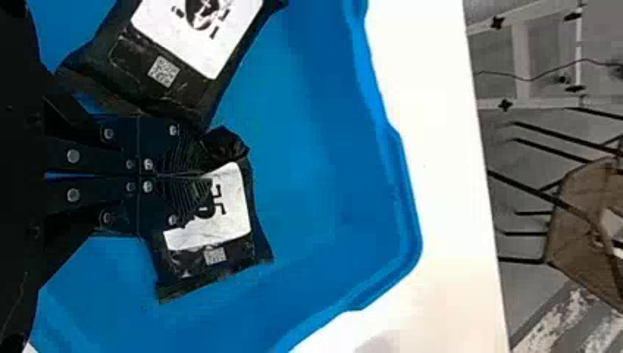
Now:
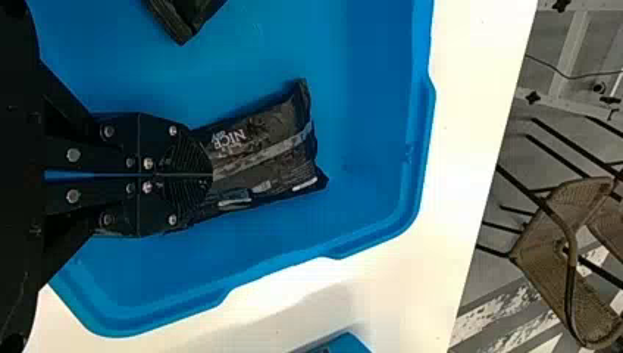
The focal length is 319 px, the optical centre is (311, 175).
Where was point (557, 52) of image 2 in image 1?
[509, 61]
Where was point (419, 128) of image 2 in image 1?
[396, 169]
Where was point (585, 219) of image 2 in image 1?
[604, 203]
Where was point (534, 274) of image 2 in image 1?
[578, 273]
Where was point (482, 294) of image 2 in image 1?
[535, 310]
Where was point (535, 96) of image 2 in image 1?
[507, 102]
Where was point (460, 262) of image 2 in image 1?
[488, 281]
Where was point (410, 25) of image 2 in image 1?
[359, 88]
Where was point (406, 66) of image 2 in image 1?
[367, 121]
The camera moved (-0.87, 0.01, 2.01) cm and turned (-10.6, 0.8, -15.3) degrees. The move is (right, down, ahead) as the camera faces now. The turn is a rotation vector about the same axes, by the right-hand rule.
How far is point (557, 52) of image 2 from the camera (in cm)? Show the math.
In image 1: (509, 61)
Lens distortion: small
Corrected for the turn = (509, 61) rotated by (10.6, -0.8, 15.3) degrees = (549, 53)
Disparity in x = 549 - 557 = -8 px, too small to triangulate
Depth ~ 145.5 cm
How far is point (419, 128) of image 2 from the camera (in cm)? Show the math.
In image 1: (396, 169)
Lens distortion: small
Corrected for the turn = (396, 169) rotated by (10.6, -0.8, 15.3) degrees = (399, 132)
Disparity in x = 399 - 419 = -20 px
Pixels from centre = 399 - 311 = 88 px
Depth = (focal length * move right - pixels from centre * move ahead) / disparity = (319 * (-0.87) - 88 * 2.01) / (-20) = (-277.53 - 176.88) / (-20) = -454.41 / (-20) = 22.7 cm
